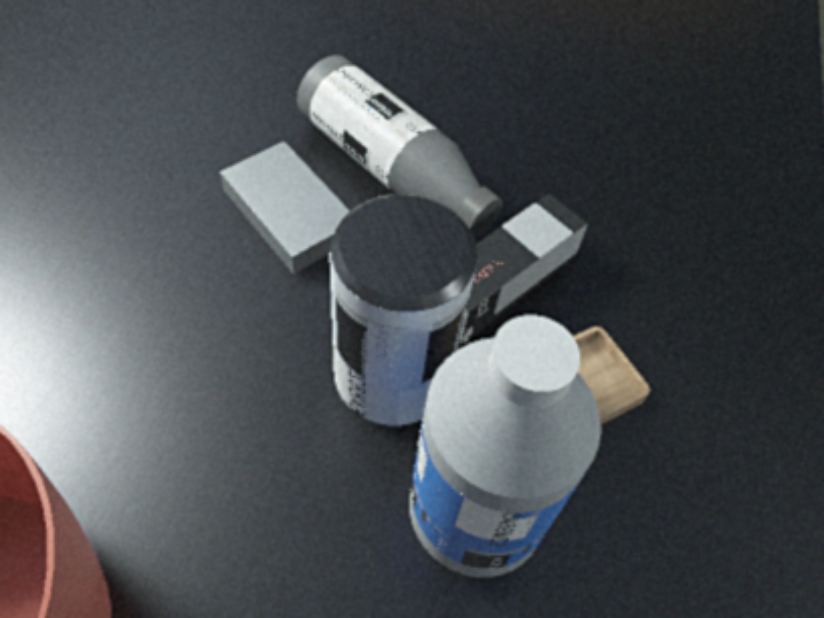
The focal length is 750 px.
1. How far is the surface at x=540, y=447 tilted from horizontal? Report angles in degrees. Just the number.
55
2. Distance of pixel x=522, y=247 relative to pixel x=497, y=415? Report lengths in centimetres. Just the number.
19
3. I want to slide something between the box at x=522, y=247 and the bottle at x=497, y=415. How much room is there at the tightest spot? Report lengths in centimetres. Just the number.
6
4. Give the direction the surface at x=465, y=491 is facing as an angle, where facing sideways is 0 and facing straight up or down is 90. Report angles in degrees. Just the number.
1
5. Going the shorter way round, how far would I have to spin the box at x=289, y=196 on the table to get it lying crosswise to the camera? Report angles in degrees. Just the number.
52
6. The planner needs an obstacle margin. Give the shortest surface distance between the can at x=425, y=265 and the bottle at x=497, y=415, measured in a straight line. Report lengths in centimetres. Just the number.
2
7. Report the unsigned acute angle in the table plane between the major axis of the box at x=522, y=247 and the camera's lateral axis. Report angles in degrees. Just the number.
42
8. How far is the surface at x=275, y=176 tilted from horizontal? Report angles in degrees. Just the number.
0
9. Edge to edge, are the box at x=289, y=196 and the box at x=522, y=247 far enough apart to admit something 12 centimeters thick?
No.
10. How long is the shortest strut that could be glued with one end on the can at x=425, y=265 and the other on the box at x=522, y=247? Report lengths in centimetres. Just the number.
1
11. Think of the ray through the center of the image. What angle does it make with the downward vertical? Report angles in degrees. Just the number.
33
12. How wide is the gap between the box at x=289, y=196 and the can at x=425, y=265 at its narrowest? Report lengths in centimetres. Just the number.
6
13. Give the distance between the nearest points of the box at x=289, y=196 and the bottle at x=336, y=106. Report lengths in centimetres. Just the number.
3
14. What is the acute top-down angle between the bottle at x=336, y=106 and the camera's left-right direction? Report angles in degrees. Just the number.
47
